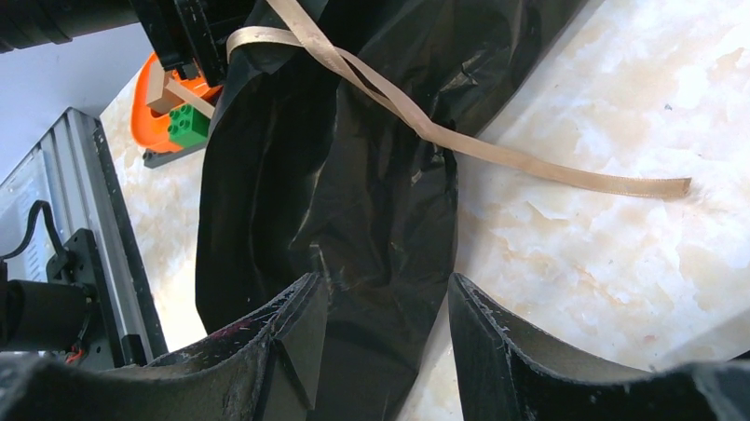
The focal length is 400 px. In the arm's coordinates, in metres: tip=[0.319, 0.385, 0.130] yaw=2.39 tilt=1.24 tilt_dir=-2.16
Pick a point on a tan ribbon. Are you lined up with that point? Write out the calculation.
Tan ribbon: at (306, 36)
Where the gripper would land if lowered vertically: (464, 315)
Error right in the image ≈ -0.029 m
Error up in the image ≈ 0.107 m
Image right, in the arm's axes = (cos(yaw), sin(yaw)) = (cos(2.39), sin(2.39)) = (-0.731, 0.683)
Image up, in the arm's axes = (-sin(yaw), cos(yaw)) = (-0.683, -0.731)
Move = error right * image right + error up * image up = -0.029 * (-0.731, 0.683) + 0.107 * (-0.683, -0.731) = (-0.052, -0.098) m
New position = tip + move = (0.319, 0.385) + (-0.052, -0.098) = (0.267, 0.287) m
Distance to move = sqrt((-0.052)^2 + (-0.098)^2) = 0.111 m
Lined up (within 0.02 m)? 0.111 >= 0.02, so no
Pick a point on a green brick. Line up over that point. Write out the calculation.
Green brick: at (187, 129)
Where the gripper would land if lowered vertically: (464, 315)
Error right in the image ≈ -0.242 m
Error up in the image ≈ 0.176 m
Image right, in the arm's axes = (cos(yaw), sin(yaw)) = (cos(2.39), sin(2.39)) = (-0.731, 0.683)
Image up, in the arm's axes = (-sin(yaw), cos(yaw)) = (-0.683, -0.731)
Move = error right * image right + error up * image up = -0.242 * (-0.731, 0.683) + 0.176 * (-0.683, -0.731) = (0.057, -0.294) m
New position = tip + move = (0.319, 0.385) + (0.057, -0.294) = (0.376, 0.091) m
Distance to move = sqrt(0.057^2 + (-0.294)^2) = 0.299 m
Lined up already (within 0.02 m)? 0.299 >= 0.02, so no
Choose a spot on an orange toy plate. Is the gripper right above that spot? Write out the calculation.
Orange toy plate: at (149, 123)
Where the gripper would land if lowered vertically: (464, 315)
Error right in the image ≈ -0.302 m
Error up in the image ≈ 0.199 m
Image right, in the arm's axes = (cos(yaw), sin(yaw)) = (cos(2.39), sin(2.39)) = (-0.731, 0.683)
Image up, in the arm's axes = (-sin(yaw), cos(yaw)) = (-0.683, -0.731)
Move = error right * image right + error up * image up = -0.302 * (-0.731, 0.683) + 0.199 * (-0.683, -0.731) = (0.085, -0.352) m
New position = tip + move = (0.319, 0.385) + (0.085, -0.352) = (0.404, 0.033) m
Distance to move = sqrt(0.085^2 + (-0.352)^2) = 0.362 m
Lined up (within 0.02 m)? 0.362 >= 0.02, so no
